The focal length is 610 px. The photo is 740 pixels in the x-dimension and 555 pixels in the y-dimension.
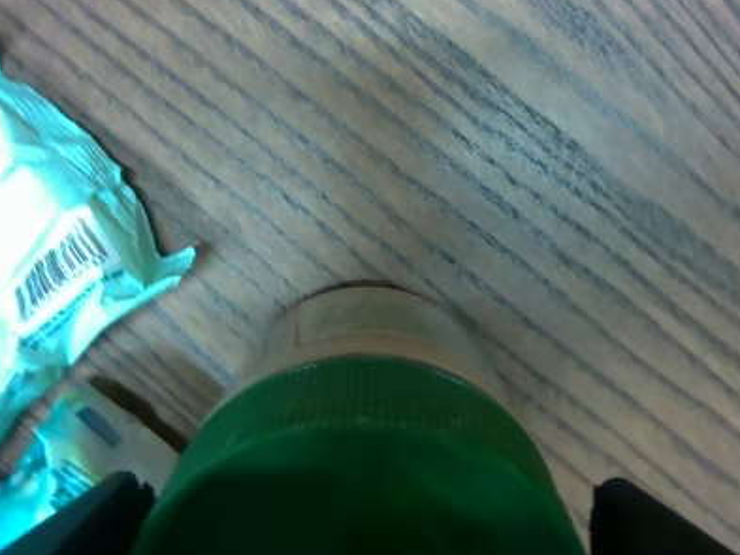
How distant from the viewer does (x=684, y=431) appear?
6.42 inches

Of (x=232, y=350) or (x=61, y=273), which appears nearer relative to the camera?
(x=61, y=273)

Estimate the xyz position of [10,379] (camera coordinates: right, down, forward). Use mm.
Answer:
(-77, 22, 132)

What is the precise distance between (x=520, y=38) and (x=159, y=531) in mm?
130

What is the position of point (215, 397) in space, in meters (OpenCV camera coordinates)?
(-0.041, 0.032, 0.163)

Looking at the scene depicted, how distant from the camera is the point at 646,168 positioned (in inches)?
5.95

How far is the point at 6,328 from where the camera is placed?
0.439 feet

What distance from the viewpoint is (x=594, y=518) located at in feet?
0.310

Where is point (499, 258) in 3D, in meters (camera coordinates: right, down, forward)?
(0.033, -0.005, 0.155)

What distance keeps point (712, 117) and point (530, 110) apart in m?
0.046

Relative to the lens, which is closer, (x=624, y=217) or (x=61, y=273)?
(x=61, y=273)

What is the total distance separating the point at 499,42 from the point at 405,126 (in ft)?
0.099

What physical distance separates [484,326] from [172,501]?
10.3cm

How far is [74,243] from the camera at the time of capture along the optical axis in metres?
0.133

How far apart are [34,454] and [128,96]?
8.7cm

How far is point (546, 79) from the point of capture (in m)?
0.148

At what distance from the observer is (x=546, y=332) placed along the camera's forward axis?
159 mm

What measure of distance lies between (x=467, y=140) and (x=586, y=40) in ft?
0.121

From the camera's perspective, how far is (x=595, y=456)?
0.540ft

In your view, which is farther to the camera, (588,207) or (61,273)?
(588,207)

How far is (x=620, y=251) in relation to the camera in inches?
6.10
